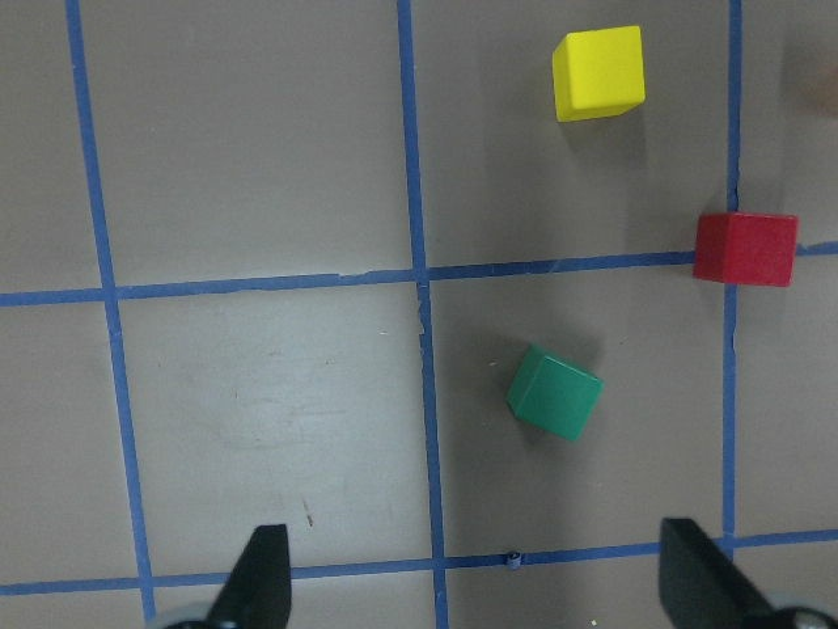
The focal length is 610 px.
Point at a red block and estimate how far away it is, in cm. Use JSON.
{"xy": [743, 248], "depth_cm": 41.6}
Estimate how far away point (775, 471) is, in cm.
49.2
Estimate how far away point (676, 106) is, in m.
0.449
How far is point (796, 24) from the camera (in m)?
0.443
